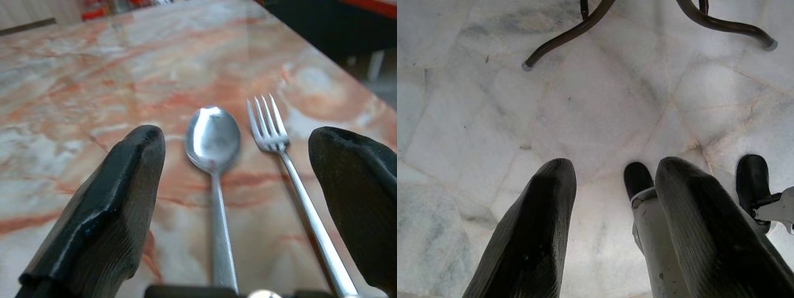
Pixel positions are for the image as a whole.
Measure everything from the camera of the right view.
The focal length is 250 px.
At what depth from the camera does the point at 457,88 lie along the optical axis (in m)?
0.738

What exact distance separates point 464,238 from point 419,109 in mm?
399

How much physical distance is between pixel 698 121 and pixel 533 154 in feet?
1.452

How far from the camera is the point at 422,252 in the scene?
73.6 centimetres

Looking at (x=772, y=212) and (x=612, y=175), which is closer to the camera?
(x=772, y=212)

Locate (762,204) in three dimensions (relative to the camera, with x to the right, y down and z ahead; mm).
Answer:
(356, 119, 553)

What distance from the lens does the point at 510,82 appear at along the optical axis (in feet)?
2.335

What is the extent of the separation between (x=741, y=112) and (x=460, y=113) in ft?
2.488

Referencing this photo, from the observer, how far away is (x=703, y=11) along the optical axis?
52.6 cm

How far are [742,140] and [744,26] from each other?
26.3cm

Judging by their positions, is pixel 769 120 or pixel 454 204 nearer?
pixel 769 120

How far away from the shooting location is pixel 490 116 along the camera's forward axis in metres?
0.717

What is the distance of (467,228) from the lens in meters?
0.721

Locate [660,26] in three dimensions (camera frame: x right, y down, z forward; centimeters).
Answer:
(16.4, -32.1, 66.6)

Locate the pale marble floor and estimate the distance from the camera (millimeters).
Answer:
(491,112), 718 millimeters

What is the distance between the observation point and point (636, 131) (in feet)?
2.188

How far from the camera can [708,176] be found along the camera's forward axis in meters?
0.077
